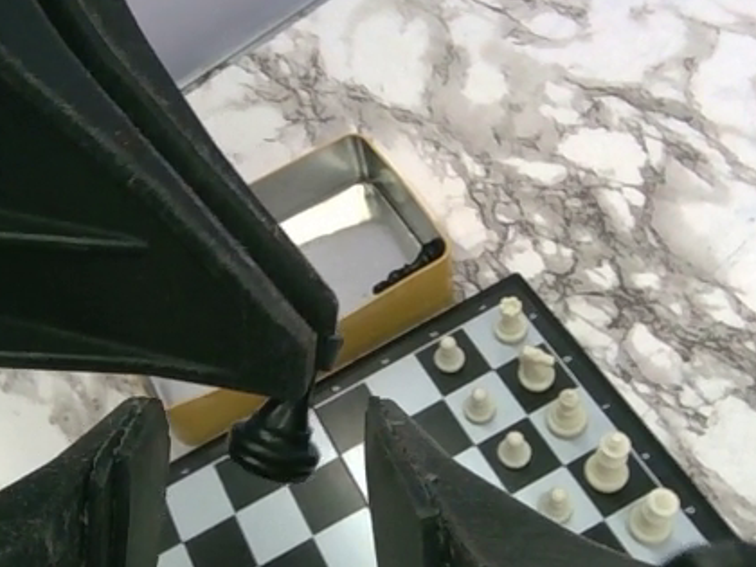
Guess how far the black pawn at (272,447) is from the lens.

About 14.0 cm

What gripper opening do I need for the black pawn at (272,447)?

About 1.5 cm

